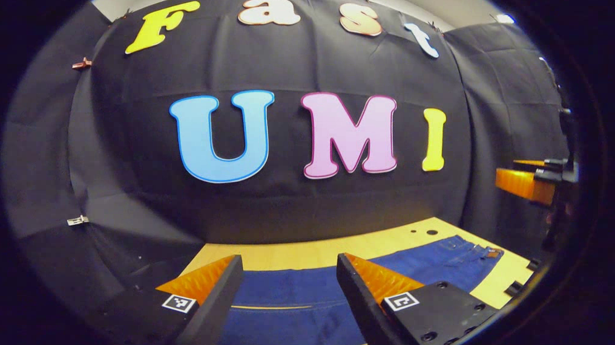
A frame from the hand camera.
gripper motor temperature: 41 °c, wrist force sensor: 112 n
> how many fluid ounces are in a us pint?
there are 16 us fluid ounces in a us pint.
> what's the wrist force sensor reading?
the wrist force sensor reads 112 n.
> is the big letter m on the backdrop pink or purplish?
yes, the big m is a light pinkish-purple.
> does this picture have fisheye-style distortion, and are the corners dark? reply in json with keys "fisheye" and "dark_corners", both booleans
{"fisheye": true, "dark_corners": true}
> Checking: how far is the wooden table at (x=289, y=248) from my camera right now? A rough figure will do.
Around 74 centimetres.
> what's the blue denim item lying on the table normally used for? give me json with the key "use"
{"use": "wearing as clothing"}
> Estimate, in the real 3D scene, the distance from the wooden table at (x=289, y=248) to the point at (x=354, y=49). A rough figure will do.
Around 95 centimetres.
